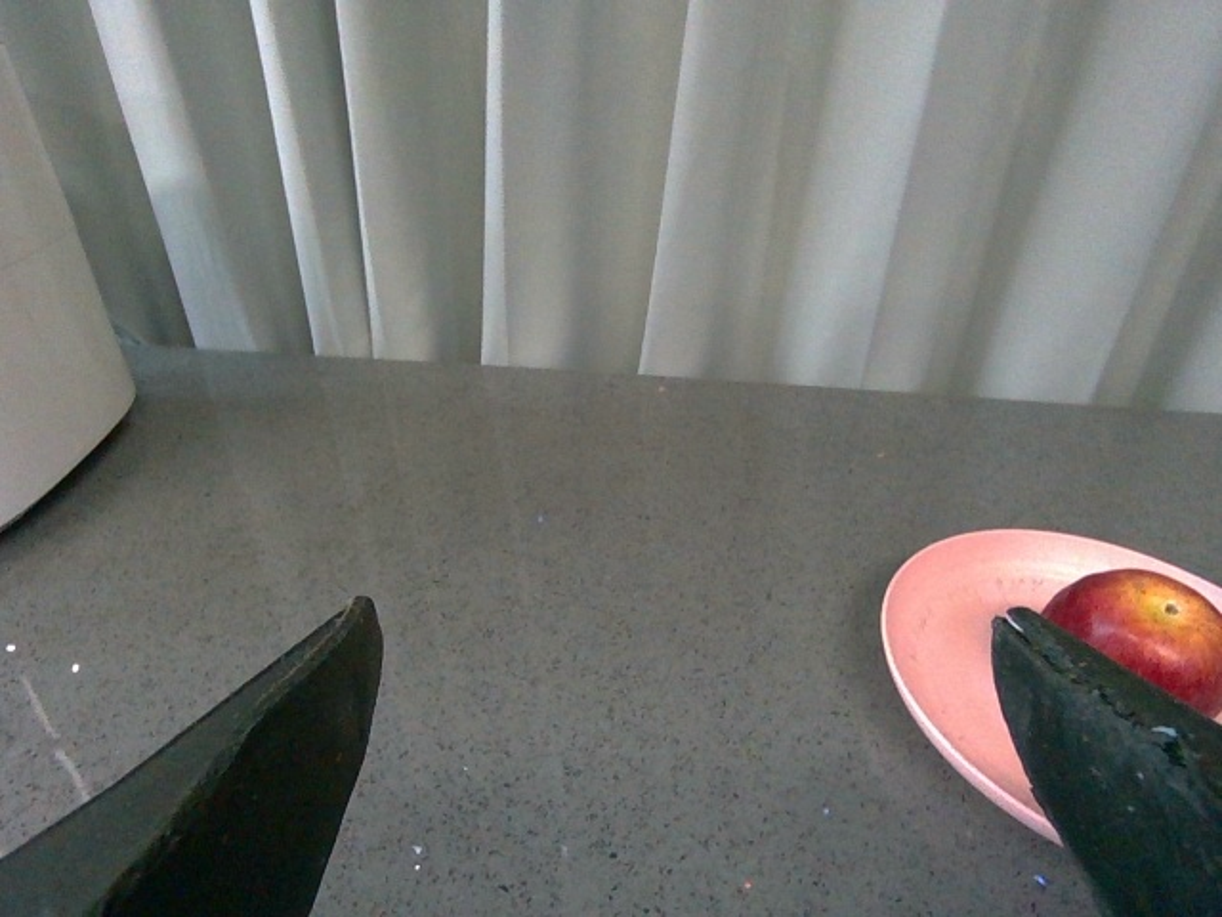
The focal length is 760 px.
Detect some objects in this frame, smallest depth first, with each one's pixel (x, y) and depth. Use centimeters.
- red apple: [1154, 625]; 34.2 cm
- pink plate: [940, 606]; 45.0 cm
- white cylindrical object: [65, 381]; 55.4 cm
- white curtain: [965, 197]; 61.4 cm

